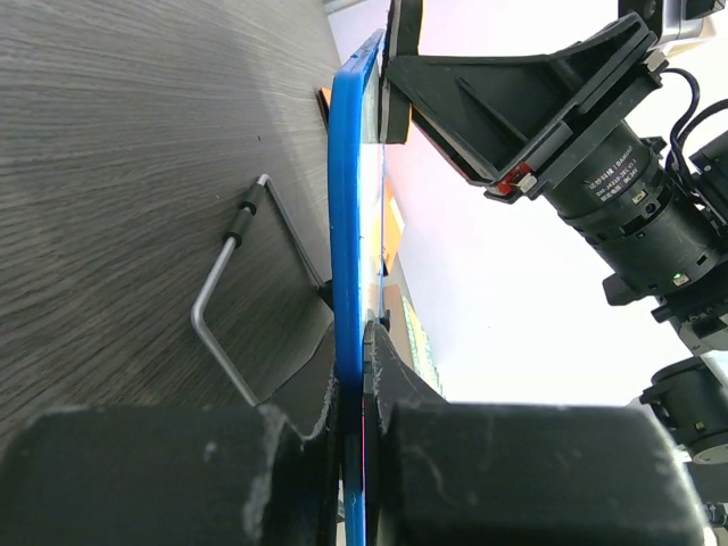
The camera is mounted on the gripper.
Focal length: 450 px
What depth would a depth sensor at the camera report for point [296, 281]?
31.6cm or so.
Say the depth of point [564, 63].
I'd estimate 21.7cm.
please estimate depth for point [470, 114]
22.8cm, roughly.
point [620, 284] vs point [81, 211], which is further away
Point [620, 284], it's more distant.
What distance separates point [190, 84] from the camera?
Close to 24.0cm.
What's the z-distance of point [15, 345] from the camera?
Maybe 11.7cm.
